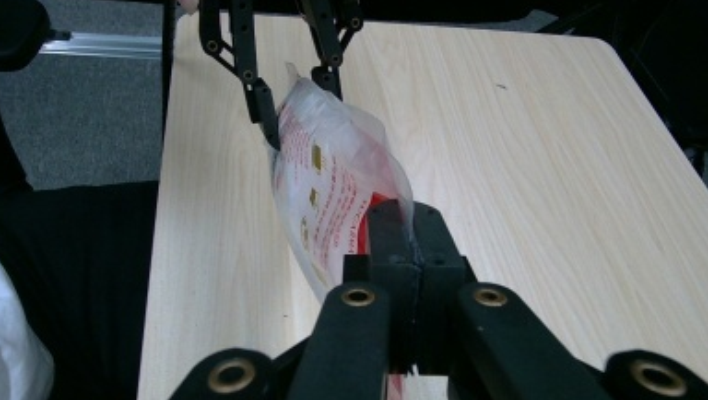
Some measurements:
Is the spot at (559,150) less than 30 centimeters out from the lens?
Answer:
no
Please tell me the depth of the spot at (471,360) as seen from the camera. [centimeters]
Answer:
Its depth is about 7.1 centimeters.
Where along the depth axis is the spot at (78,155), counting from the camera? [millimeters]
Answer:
Depth: 1068 millimeters.
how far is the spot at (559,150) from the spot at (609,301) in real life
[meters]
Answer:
Approximately 0.177 meters.
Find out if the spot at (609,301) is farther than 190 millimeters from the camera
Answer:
yes
